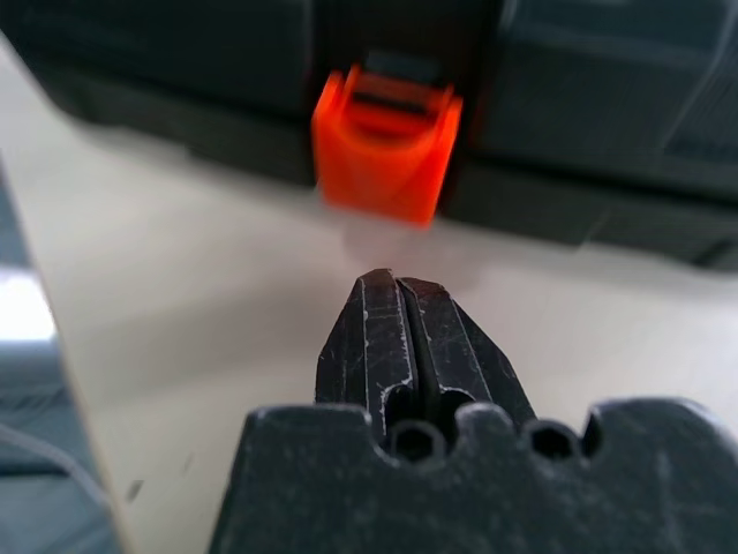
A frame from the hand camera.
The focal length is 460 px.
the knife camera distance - no knife visible
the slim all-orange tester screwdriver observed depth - slim all-orange tester screwdriver not found
